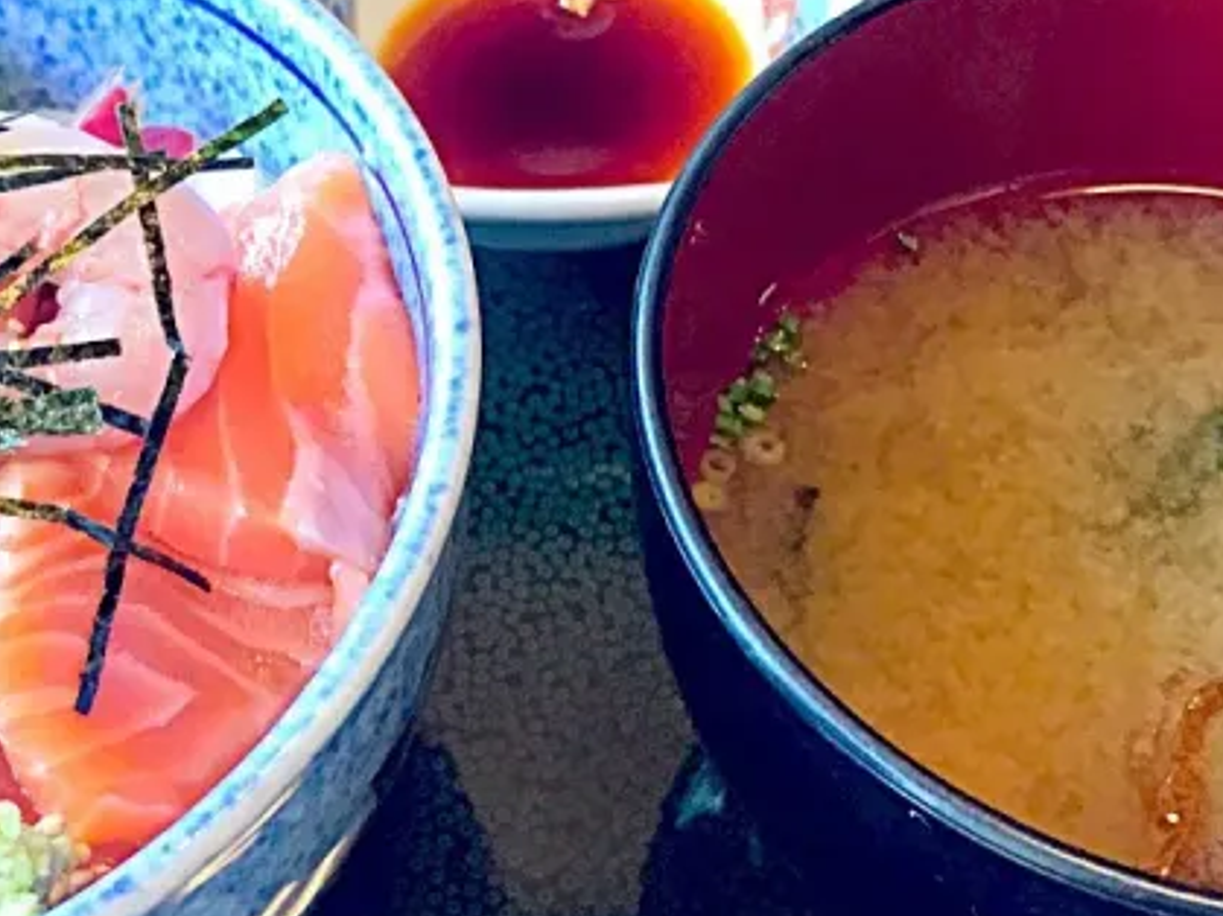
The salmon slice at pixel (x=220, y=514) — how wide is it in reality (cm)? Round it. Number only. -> 3
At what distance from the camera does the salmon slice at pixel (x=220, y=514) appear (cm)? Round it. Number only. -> 30
